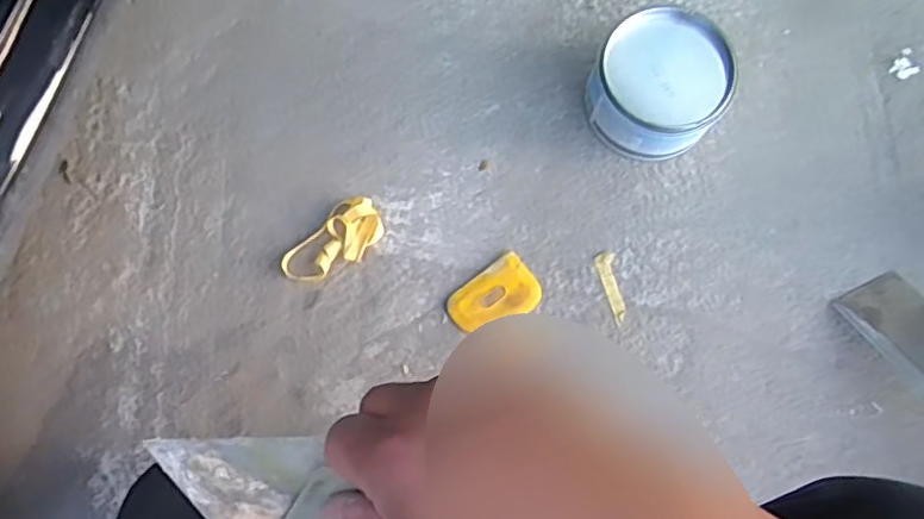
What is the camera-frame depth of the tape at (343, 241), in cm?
77.1
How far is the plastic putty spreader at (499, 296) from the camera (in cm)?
76.7
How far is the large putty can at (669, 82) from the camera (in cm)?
77.5
